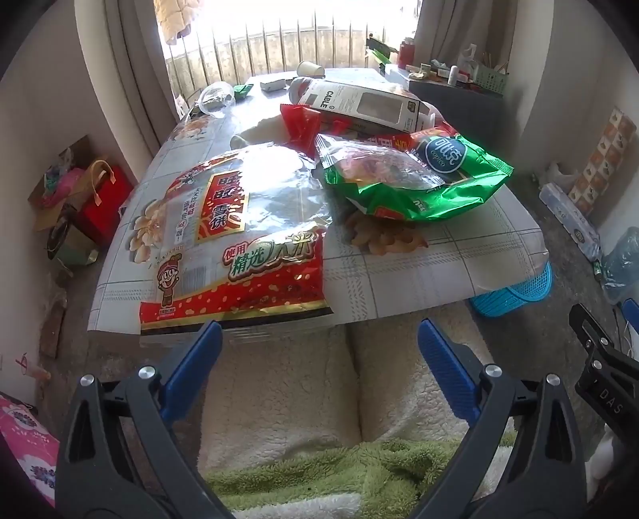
Q1. What's the difference between how far the red wrapper seen at (299, 123) is and how far the spot at (304, 301) is from the camera? I need it in inches.
A1. about 5 inches

Q2. What's the difference between how far the green snack bag seen at (412, 179) is and how far the big red rice-cracker bag seen at (239, 240) is from the camera? I need it in inches.
A2. about 2 inches

Q3. What's the difference between how far the table seen at (399, 264) is and how far the spot at (176, 309) is from the camera? I need it in inches.
A3. about 2 inches

Q4. What's the difference between how far the spot at (263, 82) is and how far the spot at (443, 418) is from the camera? I need it in inches.
A4. about 14 inches

Q5. Please tell me whether the spot at (390, 103) or the spot at (331, 189) is farther from the camera.
A5. the spot at (390, 103)

Q6. What is the depth value of the spot at (506, 167)? I need it in inches.
A6. about 7 inches

